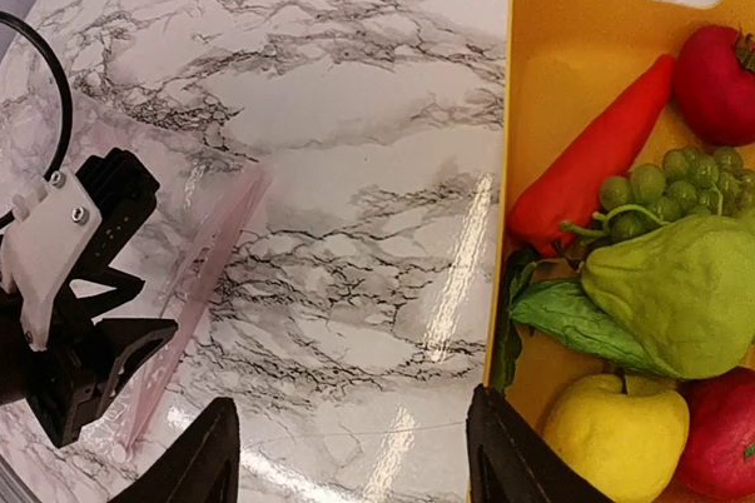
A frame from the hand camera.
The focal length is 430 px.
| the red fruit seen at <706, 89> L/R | Right |
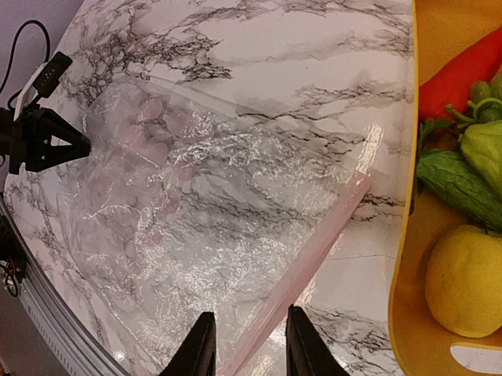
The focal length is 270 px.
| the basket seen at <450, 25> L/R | Right |
